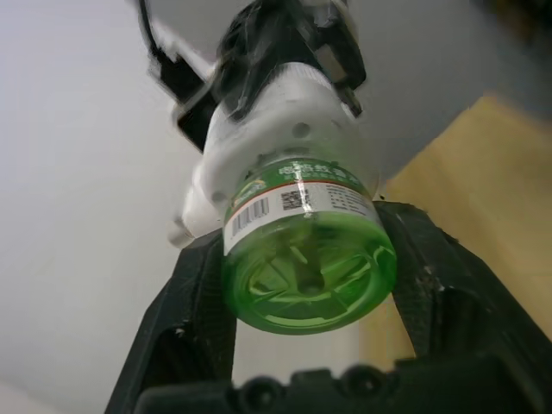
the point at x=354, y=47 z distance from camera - 5.9 inches
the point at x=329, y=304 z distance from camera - 3.4 inches
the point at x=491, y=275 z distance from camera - 2.6 inches
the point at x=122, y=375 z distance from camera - 2.4 inches
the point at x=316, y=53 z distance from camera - 5.6 inches
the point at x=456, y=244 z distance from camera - 2.8 inches
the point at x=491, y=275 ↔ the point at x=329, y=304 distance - 1.5 inches
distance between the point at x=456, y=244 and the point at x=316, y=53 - 4.1 inches
